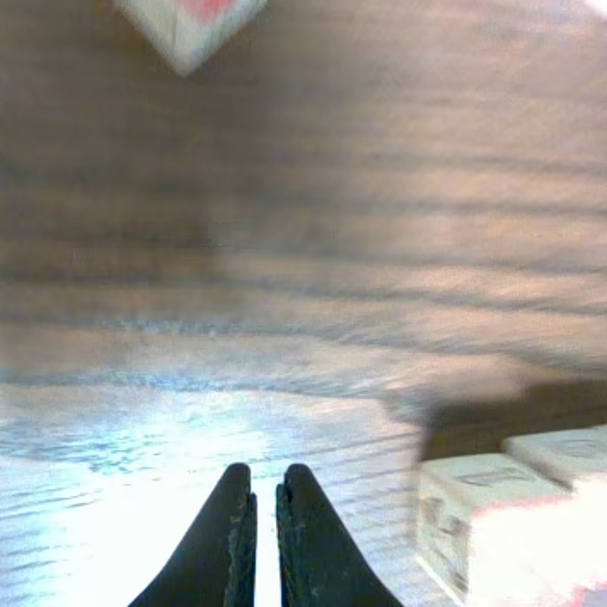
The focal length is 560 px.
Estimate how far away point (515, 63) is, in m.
0.15
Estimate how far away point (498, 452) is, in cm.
16.5
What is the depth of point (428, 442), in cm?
15.8
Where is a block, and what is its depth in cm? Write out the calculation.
Location: (493, 553)
Edges: (418, 531), (566, 528)
Size in the image = √((566 - 418)² + (531 - 528)²) = 148 px
Physical size ≈ 3.7 cm
Depth = focal length · physical size / size in the image = 560 · 3.7 / 148 = 14.0 cm
